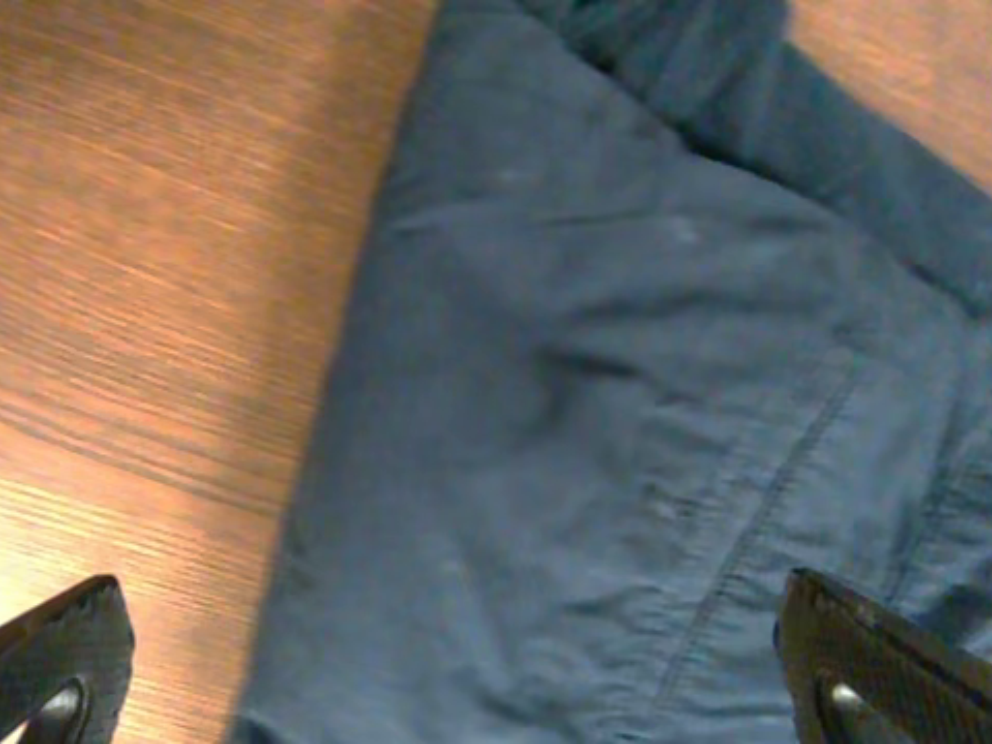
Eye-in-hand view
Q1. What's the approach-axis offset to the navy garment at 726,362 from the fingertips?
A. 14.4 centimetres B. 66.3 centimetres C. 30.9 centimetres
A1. A.

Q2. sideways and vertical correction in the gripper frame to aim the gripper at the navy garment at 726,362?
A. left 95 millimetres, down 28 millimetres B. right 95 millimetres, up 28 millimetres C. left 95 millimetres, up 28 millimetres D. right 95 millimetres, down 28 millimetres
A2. D.

